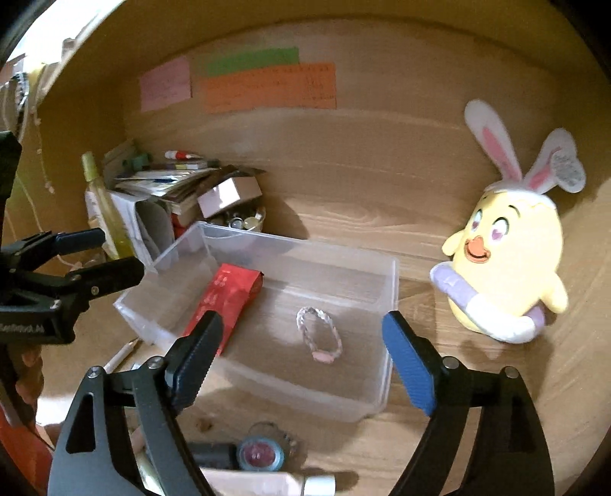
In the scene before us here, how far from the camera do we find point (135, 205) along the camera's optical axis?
0.253m

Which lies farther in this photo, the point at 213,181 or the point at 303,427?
the point at 213,181

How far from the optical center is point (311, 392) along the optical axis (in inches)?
5.22

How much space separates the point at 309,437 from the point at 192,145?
1.479ft

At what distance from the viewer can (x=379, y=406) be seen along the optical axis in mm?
121

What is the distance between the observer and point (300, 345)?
0.785ft

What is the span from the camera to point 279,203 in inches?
14.79

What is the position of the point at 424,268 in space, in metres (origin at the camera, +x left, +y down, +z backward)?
(-0.189, 0.024, -0.328)

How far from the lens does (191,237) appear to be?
11.22 inches

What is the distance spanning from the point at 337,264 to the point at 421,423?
196 mm

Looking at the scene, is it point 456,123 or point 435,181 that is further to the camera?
point 435,181

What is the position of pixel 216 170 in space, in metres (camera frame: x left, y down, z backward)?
(0.132, -0.129, -0.335)

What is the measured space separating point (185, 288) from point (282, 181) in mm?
211

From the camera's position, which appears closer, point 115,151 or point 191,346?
point 191,346

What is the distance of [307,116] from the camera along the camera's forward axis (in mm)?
279

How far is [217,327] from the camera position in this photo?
0.098m

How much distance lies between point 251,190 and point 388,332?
296 millimetres
